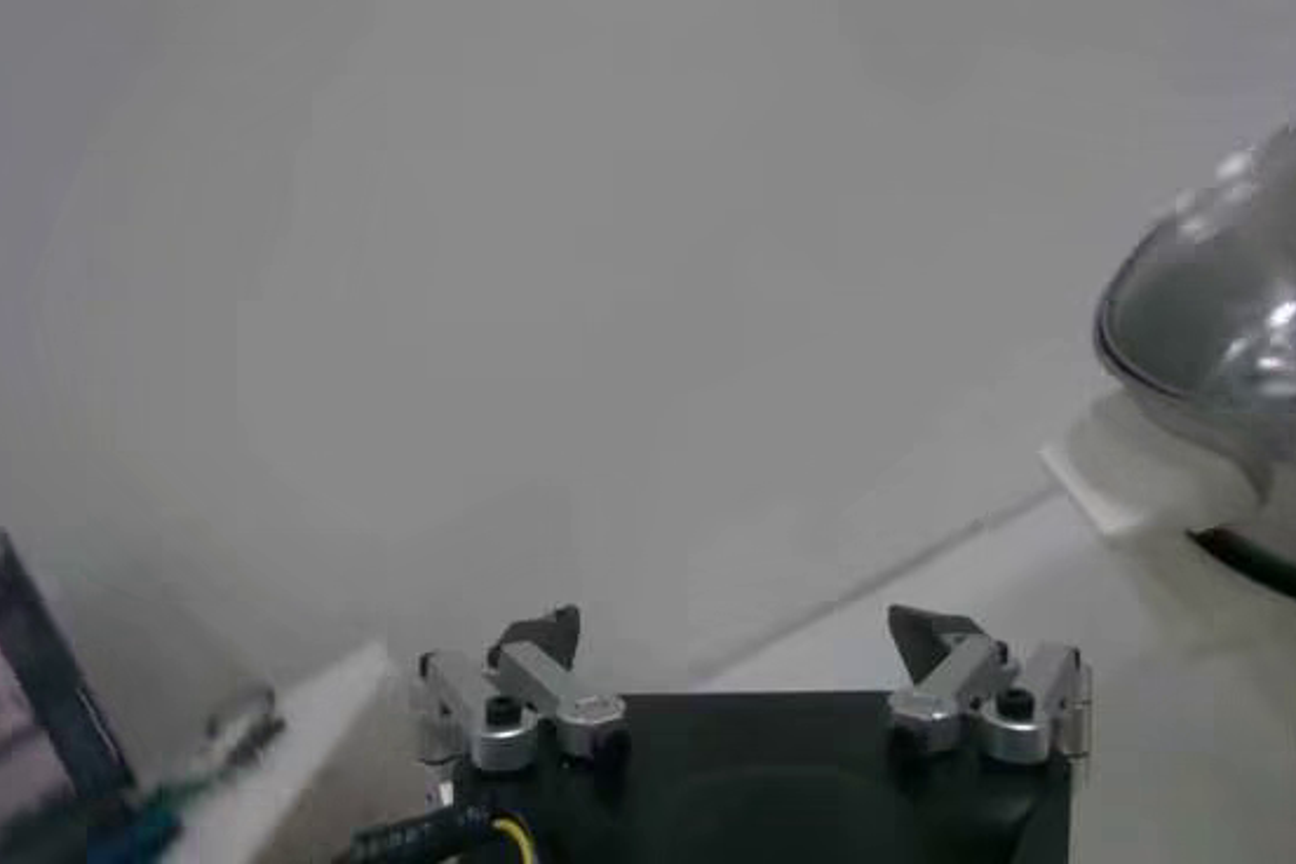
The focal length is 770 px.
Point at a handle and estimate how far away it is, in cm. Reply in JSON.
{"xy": [1149, 484], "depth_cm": 25.3}
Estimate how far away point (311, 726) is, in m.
0.535
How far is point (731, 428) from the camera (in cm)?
63.6
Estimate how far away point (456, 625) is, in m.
0.718
